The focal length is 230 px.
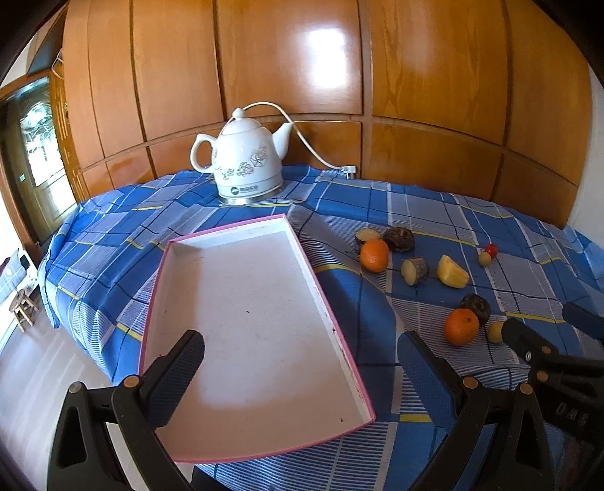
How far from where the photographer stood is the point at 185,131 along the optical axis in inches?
23.39

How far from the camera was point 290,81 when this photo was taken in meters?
0.443

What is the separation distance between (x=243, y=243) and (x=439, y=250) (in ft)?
1.013

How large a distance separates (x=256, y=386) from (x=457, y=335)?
196 millimetres

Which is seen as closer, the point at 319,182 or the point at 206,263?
the point at 206,263

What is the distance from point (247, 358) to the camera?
20.2 cm

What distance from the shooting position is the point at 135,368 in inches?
7.55

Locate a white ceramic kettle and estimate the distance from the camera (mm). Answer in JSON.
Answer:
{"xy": [245, 166], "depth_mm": 409}

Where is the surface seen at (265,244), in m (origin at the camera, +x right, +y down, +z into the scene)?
(-0.050, -0.028, 0.337)

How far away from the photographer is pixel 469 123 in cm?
37.2

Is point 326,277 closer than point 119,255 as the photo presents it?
Yes

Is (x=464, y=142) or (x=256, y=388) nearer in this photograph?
(x=256, y=388)

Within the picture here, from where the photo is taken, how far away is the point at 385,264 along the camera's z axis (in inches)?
10.74

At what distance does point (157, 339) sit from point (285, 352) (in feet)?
0.468

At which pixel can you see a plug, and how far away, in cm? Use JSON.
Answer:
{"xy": [348, 172], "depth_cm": 53.3}

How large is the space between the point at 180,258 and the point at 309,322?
0.224 meters

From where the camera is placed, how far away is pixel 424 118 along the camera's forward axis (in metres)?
0.412

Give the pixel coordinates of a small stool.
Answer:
[22, 308]

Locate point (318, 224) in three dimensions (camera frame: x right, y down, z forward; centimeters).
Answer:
(2.9, -6.2, 36.8)

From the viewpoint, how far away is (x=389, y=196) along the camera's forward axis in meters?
0.463
